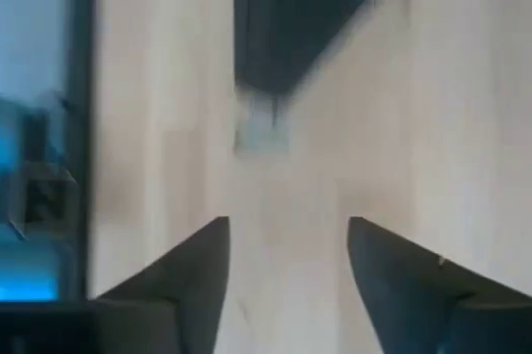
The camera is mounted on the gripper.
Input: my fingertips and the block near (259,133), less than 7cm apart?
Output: No
